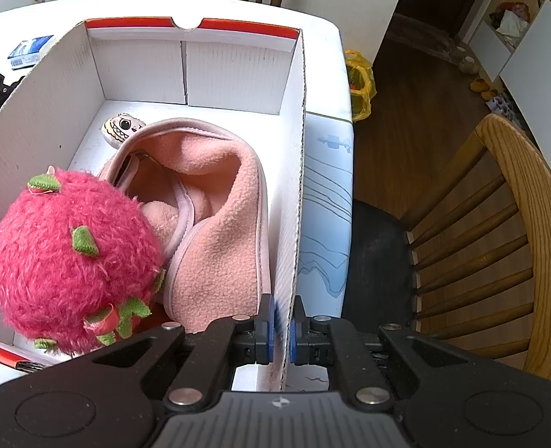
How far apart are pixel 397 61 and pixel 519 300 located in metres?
1.693

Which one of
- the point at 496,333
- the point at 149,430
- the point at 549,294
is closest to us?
the point at 149,430

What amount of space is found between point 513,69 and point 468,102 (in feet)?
1.604

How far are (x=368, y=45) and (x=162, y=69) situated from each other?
3.832 feet

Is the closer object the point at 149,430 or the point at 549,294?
the point at 149,430

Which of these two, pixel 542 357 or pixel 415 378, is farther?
pixel 542 357

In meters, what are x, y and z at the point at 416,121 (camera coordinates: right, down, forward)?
(0.775, -0.571, 1.566)

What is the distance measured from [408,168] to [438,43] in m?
1.640

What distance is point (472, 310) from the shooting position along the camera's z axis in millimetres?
986

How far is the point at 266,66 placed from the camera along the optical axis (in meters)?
0.254

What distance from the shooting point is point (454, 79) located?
1918 mm

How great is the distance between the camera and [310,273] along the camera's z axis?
24.2 centimetres

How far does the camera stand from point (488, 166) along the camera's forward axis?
1502 mm

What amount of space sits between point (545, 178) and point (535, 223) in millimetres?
65

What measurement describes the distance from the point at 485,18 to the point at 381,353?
10.120 ft

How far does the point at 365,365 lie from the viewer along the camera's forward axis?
0.218 feet

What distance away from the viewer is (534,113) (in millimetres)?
1436

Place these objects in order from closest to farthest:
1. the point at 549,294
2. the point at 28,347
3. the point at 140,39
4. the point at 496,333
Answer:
the point at 28,347 → the point at 140,39 → the point at 549,294 → the point at 496,333

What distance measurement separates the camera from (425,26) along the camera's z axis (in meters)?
2.220

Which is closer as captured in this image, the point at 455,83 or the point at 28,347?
the point at 28,347

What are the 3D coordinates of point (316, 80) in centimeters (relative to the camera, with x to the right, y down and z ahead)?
(5.0, -17.8, 36.4)

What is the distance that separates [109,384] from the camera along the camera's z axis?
5.5cm

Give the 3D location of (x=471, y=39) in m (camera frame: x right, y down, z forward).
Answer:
(1.743, -1.662, 2.088)
